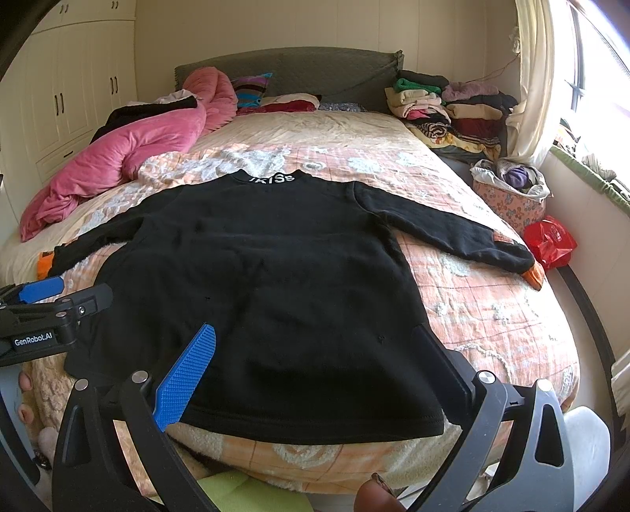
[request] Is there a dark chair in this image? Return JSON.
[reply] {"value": false}
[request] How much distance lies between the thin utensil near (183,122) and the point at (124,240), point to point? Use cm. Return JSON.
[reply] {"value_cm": null}
